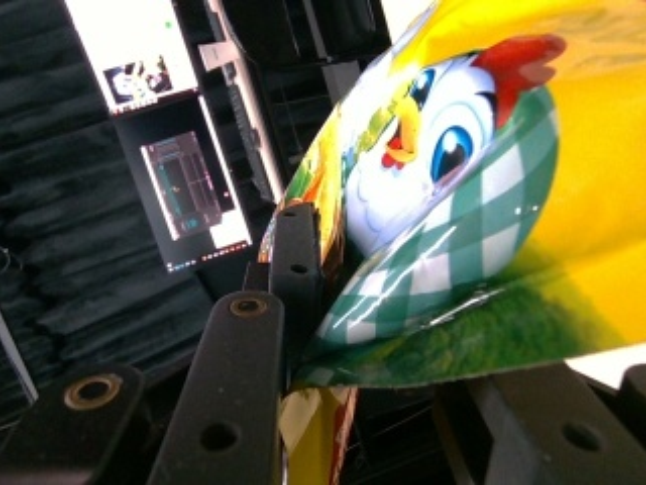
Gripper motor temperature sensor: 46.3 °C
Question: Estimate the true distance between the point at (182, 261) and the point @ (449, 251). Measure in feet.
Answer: 5.6

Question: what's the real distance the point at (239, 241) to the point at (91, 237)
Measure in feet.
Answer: 2.6

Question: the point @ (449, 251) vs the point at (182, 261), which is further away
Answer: point at (182, 261)

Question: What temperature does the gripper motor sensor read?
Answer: 46.3 °C

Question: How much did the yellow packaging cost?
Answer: Can't tell from the photo

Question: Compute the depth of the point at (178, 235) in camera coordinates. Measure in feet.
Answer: 5.5

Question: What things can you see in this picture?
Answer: Gripper, printed bag, screens, dark curtain

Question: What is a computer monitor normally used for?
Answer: It is used to display images and information from a computer.

